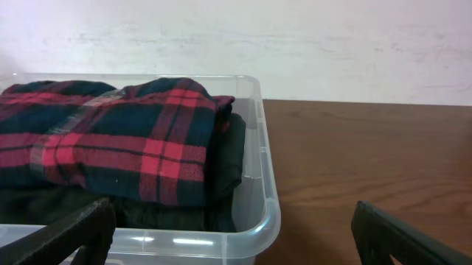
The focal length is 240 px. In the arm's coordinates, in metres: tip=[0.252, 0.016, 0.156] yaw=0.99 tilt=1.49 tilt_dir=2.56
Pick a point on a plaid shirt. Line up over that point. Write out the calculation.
Plaid shirt: at (111, 140)
Where the gripper would land: below the image
Offset right in the image ≈ -0.096 m
Offset up in the image ≈ 0.091 m
Image right, in the arm's axes = (cos(yaw), sin(yaw)) = (cos(0.99), sin(0.99)) = (0.549, 0.836)
Image up, in the arm's axes = (-sin(yaw), cos(yaw)) = (-0.836, 0.549)
Move = offset right * image right + offset up * image up = -0.096 * (0.549, 0.836) + 0.091 * (-0.836, 0.549) = (-0.129, -0.030) m
Target = tip + move = (0.252, 0.016) + (-0.129, -0.030) = (0.123, -0.014) m
Distance to move = sqrt((-0.129)^2 + (-0.030)^2) = 0.132 m
Lined up to begin with (within 0.02 m)? 0.132 >= 0.02, so no
